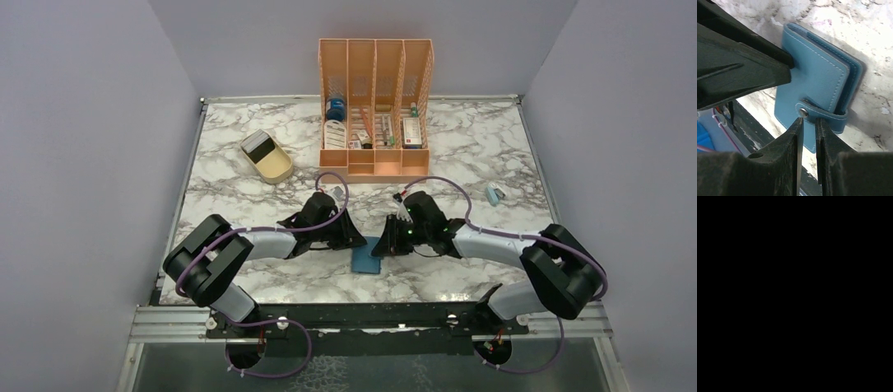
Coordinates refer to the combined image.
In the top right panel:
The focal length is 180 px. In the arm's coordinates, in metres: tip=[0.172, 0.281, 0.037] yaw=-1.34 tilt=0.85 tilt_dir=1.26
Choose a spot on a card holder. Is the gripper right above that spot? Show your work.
Card holder: pixel (817, 79)
Going straight down, the gripper lands at: (812, 119)
Gap right in the image: about 0.000 m
Gap up in the image: about 0.036 m
Image right, in the arm's axes = (cos(yaw), sin(yaw)) = (cos(-1.34), sin(-1.34)) = (0.229, -0.973)
Image up, in the arm's axes = (-sin(yaw), cos(yaw)) = (0.973, 0.229)
Move = gap right * image right + gap up * image up = 0.000 * (0.229, -0.973) + 0.036 * (0.973, 0.229) = (0.035, 0.008) m
Target = tip + move = (0.172, 0.281) + (0.035, 0.008) = (0.207, 0.289) m
Length of the move = sqrt(0.035^2 + 0.008^2) = 0.036 m
Lined up (within 0.02 m)? 0.036 >= 0.02, so no
